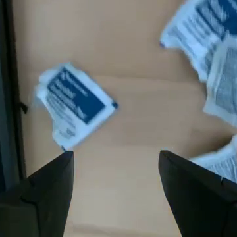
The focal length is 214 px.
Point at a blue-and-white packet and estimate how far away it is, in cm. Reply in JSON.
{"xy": [75, 104], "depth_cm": 13.2}
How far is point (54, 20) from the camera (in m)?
0.116
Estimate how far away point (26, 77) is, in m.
0.130
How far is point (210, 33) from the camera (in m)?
0.112
